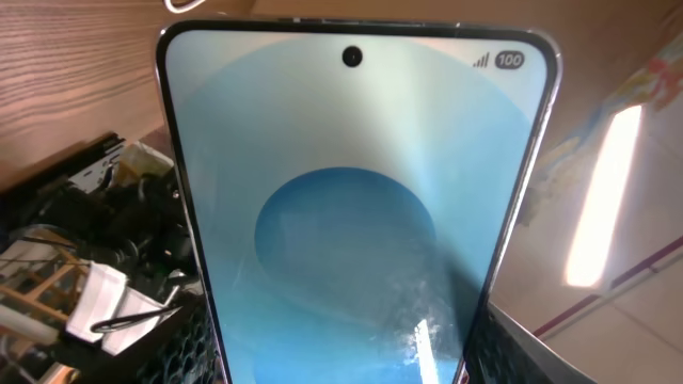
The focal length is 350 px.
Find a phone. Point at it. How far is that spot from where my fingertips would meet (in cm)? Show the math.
Where the fingertips would meet: at (338, 315), depth ≈ 9.5 cm
Phone: at (356, 126), depth ≈ 6.6 cm
Forward = object depth - fingertip depth = 6.6 - 9.5 = -2.9 cm
Right of the fingertips ≈ 0.4 cm
Down from the fingertips ≈ -4.6 cm
Total distance = √(forward² + right² + down²) = √((-2.9)² + 0.4² + (-4.6)²) = 5.5 cm
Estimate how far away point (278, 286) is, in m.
0.09
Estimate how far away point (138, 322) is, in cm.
51.9
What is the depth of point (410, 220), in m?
0.07
